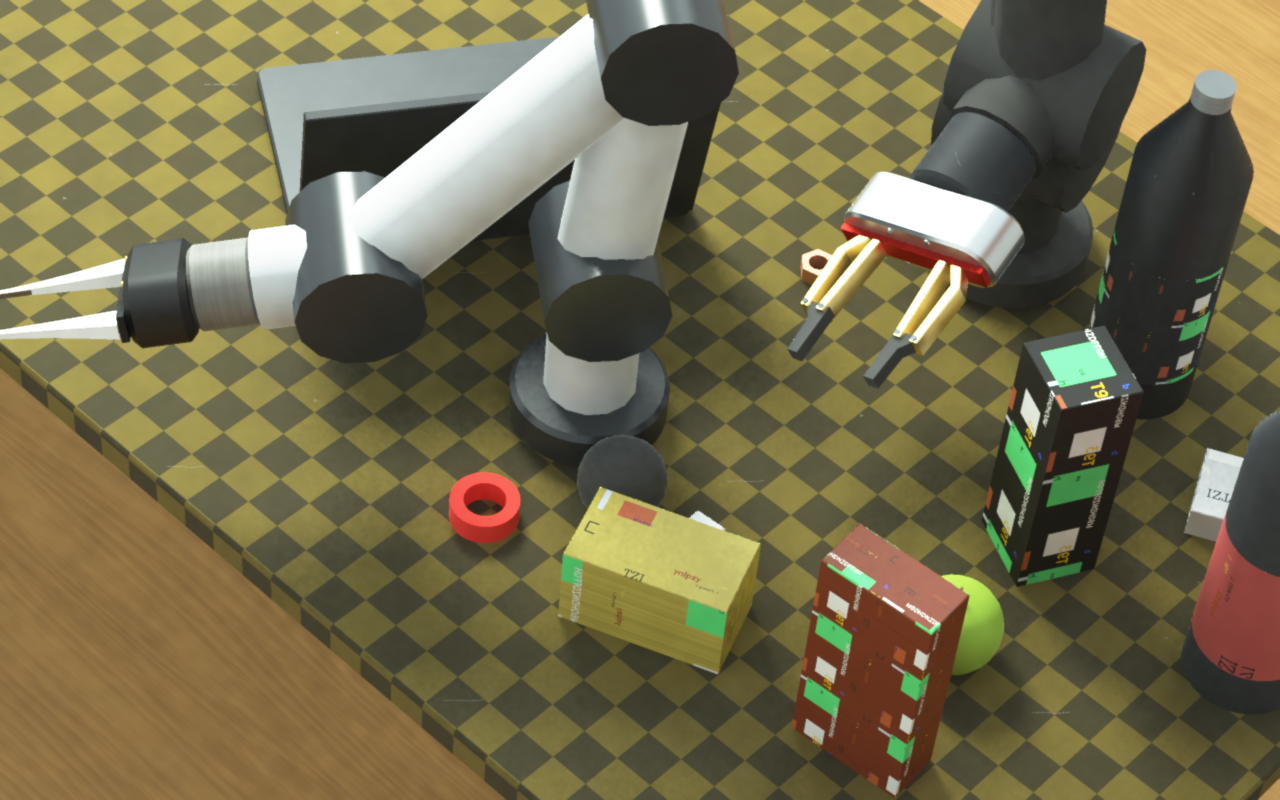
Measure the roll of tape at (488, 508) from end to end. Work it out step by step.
Actual size: about 5.1 cm
Opposite edges: (449, 508), (519, 508)
Size in the image = 519 - 449 = 70 px
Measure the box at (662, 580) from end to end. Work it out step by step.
Actual size: about 13.9 cm
Opposite edges: (567, 546), (747, 611)
Size in the image = sqrt((747 - 567)^2 + (611 - 546)^2) = 191 px
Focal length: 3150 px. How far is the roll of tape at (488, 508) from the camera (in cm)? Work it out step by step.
Depth = focal length * actual size / size in the image = 3150 * 5.1 / 70 = 229.5 cm
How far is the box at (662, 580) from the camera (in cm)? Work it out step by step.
Depth = focal length * actual size / size in the image = 3150 * 13.9 / 191 = 229.2 cm
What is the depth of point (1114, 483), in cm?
225.9
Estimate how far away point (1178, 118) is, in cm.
226.0
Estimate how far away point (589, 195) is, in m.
2.20
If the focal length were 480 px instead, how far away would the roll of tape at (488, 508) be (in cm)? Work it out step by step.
Depth = focal length * actual size / size in the image = 480 * 5.1 / 70 = 35.0 cm
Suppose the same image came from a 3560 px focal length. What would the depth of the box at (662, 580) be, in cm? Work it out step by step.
Depth = focal length * actual size / size in the image = 3560 * 13.9 / 191 = 259.1 cm
